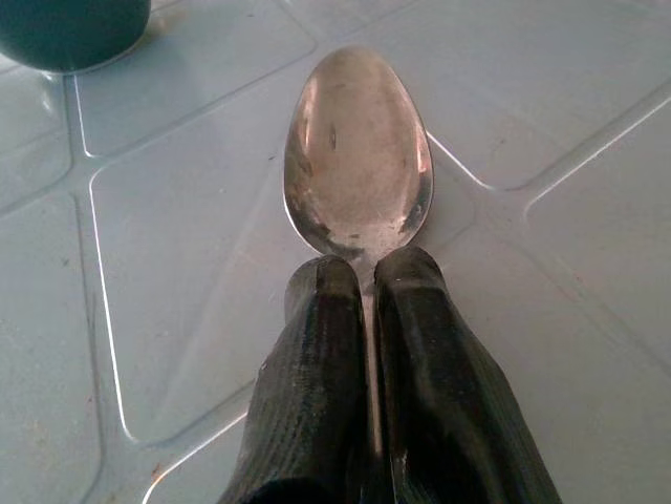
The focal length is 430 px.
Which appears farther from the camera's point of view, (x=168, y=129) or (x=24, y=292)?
(x=168, y=129)

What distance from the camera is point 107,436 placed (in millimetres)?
98

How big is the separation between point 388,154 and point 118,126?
11.6cm

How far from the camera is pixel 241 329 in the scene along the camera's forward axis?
4.33 inches

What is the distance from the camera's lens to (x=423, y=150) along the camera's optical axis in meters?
0.118

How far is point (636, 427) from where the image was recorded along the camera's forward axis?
0.088 m

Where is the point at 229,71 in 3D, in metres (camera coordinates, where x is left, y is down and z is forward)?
(0.044, -0.074, 0.179)

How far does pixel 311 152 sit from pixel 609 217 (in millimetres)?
85

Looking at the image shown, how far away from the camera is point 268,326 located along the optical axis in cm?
10.9

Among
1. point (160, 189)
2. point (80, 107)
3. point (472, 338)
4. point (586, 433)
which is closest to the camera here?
point (472, 338)

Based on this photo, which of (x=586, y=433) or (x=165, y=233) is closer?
(x=586, y=433)

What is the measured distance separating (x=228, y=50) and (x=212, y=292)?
125 millimetres

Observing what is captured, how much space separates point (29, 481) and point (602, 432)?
0.126 meters

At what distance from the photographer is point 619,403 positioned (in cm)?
9.1

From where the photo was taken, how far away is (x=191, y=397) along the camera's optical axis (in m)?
0.101

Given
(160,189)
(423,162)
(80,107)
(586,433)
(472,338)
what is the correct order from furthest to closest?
(80,107) → (160,189) → (423,162) → (586,433) → (472,338)

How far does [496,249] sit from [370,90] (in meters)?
0.056

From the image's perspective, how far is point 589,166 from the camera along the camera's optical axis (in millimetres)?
127

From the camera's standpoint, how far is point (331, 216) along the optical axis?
0.120 metres

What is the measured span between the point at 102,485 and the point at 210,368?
32mm

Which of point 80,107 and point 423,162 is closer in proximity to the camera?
point 423,162

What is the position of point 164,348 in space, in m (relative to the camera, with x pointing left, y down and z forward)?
(0.044, 0.026, 0.109)

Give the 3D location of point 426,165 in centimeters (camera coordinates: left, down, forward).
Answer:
(-2.6, -2.3, 11.8)
